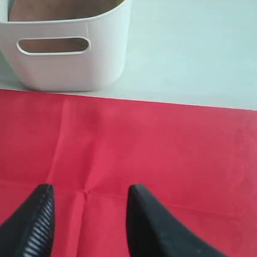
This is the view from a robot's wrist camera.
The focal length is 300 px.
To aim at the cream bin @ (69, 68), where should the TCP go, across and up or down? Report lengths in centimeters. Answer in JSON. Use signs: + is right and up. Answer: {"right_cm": -2, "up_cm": 1}
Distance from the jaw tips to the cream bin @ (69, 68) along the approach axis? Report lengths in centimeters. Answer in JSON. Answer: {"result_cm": 26}
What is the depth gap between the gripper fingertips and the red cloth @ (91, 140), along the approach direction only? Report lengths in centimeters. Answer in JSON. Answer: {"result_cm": 24}
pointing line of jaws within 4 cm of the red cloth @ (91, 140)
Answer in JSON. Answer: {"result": false}
